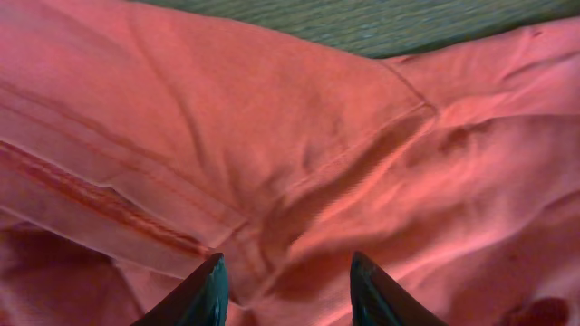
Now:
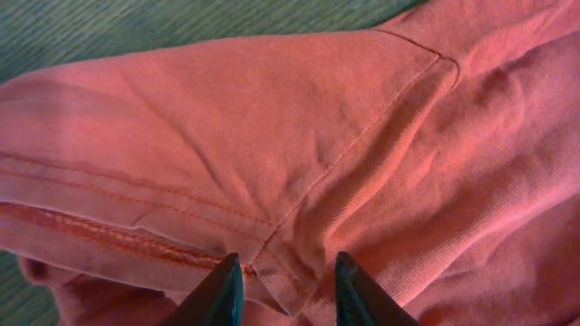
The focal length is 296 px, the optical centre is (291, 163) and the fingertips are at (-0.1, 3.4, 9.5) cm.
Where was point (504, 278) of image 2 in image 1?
[428, 303]
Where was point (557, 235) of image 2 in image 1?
[472, 275]
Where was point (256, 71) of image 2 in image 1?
[270, 64]
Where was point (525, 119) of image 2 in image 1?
[472, 175]
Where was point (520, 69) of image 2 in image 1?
[478, 132]
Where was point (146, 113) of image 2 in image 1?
[146, 71]
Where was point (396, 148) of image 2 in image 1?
[373, 171]
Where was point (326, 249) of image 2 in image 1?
[290, 249]
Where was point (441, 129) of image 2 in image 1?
[410, 165]
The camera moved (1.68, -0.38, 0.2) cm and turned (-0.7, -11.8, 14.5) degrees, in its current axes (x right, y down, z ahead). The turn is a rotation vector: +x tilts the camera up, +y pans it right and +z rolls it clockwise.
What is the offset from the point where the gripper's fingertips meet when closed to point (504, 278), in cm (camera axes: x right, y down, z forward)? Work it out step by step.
Match in image 1: (428, 303)
Lens distortion: small
Corrected for the turn = (428, 303) rotated by (0.7, 11.8, -14.5) degrees = (546, 266)
Disparity in x = 546 - 504 = 42 px
Pixels from centre = 546 - 291 = 255 px
Depth = (focal length · move right - pixels from centre · move ahead) / disparity = (296 · 1.68 - 255 · 0.2) / 42 = (497.28 - 51) / 42 = 446.28 / 42 = 10.6 cm
Right of the camera ≈ 7.8 cm
Down from the camera ≈ 4.2 cm
Offset = (right, down, depth) - fingertips = (7.8, 4.2, 10.6) - (-0.1, 3.4, 9.5) = (7.9, 0.8, 1.1) cm
Is that point where the fingertips would close? no
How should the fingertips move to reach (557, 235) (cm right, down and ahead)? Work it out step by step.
Match in image 1: (472, 275)
Lens distortion: small
Corrected for the turn = (472, 275) rotated by (0.7, 11.8, -14.5) degrees = (596, 225)
Disparity in x = 596 - 557 = 39 px
Pixels from centre = 596 - 291 = 305 px
Depth = (focal length · move right - pixels from centre · move ahead) / disparity = (296 · 1.68 - 305 · 0.2) / 39 = (497.28 - 61) / 39 = 436.28 / 39 = 11.2 cm
Right of the camera ≈ 10.3 cm
Down from the camera ≈ 2.8 cm
Offset = (right, down, depth) - fingertips = (10.3, 2.8, 11.2) - (-0.1, 3.4, 9.5) = (10.4, -0.6, 1.7) cm
Is that point where the fingertips would close? no
